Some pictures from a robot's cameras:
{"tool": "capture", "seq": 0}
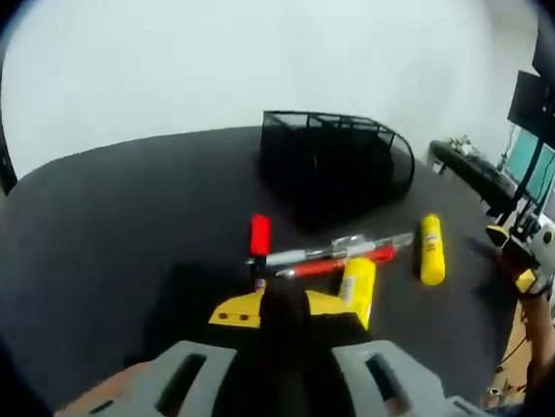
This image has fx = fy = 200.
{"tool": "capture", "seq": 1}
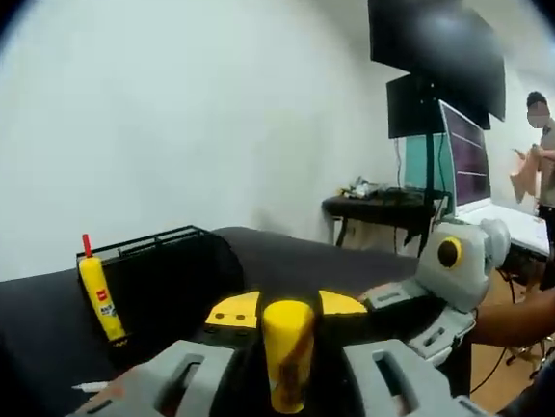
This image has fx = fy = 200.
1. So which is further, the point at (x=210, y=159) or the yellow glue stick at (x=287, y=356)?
the point at (x=210, y=159)
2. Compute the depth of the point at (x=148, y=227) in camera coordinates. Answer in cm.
48.3 cm
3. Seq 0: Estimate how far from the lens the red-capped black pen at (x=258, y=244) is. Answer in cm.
17.8 cm
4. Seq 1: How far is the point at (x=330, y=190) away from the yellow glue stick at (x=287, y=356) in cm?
121.3 cm
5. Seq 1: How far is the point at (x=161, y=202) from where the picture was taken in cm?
50.7 cm
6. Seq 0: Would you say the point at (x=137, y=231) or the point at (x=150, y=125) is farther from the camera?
the point at (x=150, y=125)
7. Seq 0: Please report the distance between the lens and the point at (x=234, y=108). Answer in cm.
44.7 cm
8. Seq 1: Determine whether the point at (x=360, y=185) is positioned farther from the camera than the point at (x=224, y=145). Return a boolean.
true
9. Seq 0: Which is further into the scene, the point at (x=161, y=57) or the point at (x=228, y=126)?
the point at (x=228, y=126)
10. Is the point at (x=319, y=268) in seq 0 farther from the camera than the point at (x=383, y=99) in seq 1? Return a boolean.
false
